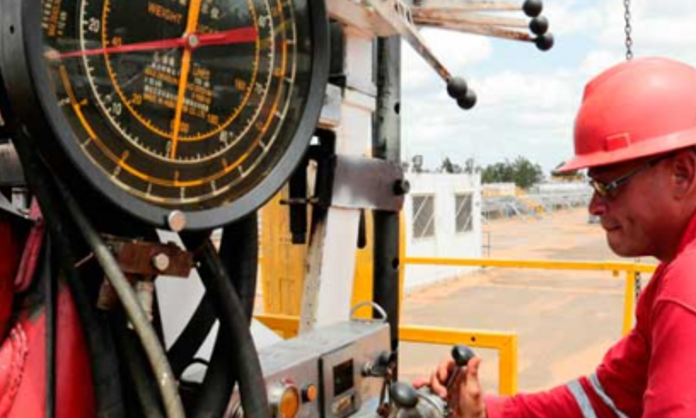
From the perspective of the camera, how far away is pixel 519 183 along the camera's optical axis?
7203 cm

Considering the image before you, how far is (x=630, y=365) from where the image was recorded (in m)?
1.98

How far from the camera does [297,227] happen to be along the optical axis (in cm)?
186

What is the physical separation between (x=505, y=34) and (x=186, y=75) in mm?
911

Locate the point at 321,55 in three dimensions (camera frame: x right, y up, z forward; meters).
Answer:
(-0.05, 0.29, 1.32)

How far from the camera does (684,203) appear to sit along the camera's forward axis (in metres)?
1.68

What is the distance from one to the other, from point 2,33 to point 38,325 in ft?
1.41

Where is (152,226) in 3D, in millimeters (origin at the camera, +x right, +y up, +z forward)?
(-280, -25, 1031)

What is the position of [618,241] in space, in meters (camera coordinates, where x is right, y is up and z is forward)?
(0.68, -0.08, 1.77)

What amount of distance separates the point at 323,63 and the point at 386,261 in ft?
2.29

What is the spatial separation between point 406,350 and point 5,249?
6.97 meters

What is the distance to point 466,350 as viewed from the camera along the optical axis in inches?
67.9

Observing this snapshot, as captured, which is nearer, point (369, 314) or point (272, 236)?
point (369, 314)

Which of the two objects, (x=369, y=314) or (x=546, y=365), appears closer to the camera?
(x=369, y=314)

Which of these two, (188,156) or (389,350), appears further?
(389,350)

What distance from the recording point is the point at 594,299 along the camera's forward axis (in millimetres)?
10844

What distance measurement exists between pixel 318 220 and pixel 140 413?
77cm

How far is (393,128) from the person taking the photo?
6.40ft

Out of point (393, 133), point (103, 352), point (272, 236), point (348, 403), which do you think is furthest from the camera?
point (272, 236)

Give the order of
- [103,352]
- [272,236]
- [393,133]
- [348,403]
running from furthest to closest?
[272,236]
[393,133]
[348,403]
[103,352]

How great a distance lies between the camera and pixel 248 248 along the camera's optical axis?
127 cm

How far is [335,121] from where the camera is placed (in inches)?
66.8

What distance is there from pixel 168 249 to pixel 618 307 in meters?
9.88
